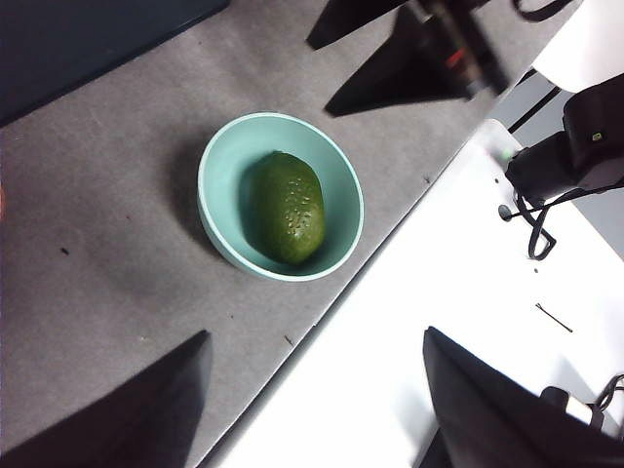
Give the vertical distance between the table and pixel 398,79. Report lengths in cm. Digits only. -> 14.4
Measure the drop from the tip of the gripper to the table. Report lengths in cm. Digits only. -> 19.4
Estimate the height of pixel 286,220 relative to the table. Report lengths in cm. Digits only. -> 4.3
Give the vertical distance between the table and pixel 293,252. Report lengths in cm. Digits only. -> 3.3
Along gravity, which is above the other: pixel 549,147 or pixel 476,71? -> pixel 476,71
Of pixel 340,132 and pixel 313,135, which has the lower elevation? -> pixel 340,132
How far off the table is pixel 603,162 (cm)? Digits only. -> 11.7
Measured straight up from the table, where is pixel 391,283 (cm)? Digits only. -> 0.0
